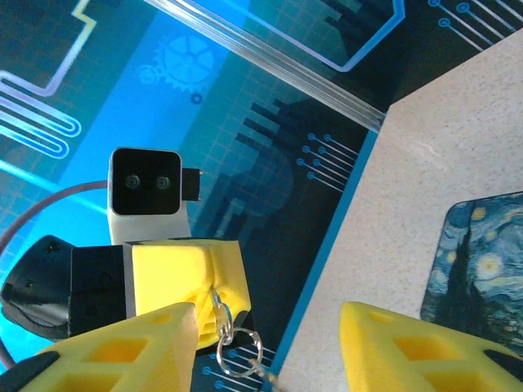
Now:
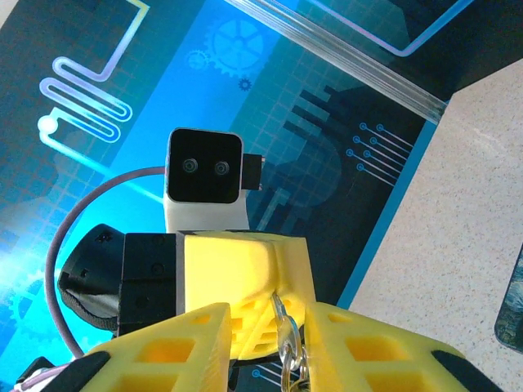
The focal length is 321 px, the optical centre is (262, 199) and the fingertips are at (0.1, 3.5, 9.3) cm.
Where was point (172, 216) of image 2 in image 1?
[117, 229]
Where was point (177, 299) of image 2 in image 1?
[127, 304]
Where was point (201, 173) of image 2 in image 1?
[143, 188]
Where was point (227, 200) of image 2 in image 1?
[169, 211]
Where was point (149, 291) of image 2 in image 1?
[97, 300]
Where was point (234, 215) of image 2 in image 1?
[176, 224]
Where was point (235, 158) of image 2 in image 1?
[175, 173]
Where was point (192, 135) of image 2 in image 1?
[133, 154]
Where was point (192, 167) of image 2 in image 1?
[134, 182]
